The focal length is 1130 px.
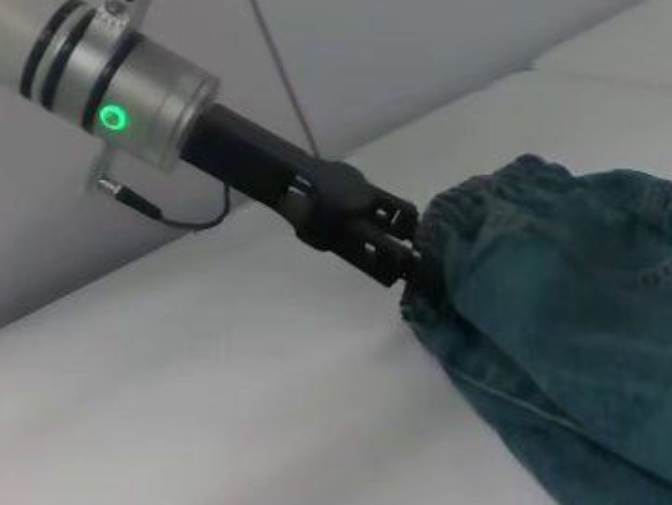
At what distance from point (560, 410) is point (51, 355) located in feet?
1.371

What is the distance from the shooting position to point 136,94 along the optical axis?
1.730 feet

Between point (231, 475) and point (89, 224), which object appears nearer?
point (231, 475)

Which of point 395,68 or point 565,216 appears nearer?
point 565,216

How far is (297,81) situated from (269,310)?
10.21 inches

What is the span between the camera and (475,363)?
53.7 cm

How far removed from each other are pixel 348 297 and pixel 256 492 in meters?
0.179

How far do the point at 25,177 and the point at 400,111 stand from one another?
0.301 meters

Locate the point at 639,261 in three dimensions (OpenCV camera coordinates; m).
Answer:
(0.149, 0.005, 0.554)

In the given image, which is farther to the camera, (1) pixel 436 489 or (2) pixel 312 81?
(2) pixel 312 81

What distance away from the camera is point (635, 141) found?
0.717m

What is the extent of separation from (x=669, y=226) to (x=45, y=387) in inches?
15.70

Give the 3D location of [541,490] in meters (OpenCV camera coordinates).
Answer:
(0.079, 0.091, 0.441)

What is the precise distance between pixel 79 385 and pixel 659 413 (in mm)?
395

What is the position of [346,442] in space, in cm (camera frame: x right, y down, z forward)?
(0.5, 8.7, 52.8)

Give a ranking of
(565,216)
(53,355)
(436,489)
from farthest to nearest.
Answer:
(53,355) > (565,216) > (436,489)

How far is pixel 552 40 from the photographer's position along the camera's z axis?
3.166 ft

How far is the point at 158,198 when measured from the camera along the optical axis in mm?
896

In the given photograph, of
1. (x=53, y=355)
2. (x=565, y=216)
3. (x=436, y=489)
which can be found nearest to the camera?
(x=436, y=489)

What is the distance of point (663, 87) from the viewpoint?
30.85 inches

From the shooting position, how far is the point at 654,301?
0.519 meters

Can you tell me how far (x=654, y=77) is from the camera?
2.667ft

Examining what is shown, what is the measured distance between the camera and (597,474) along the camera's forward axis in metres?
0.419
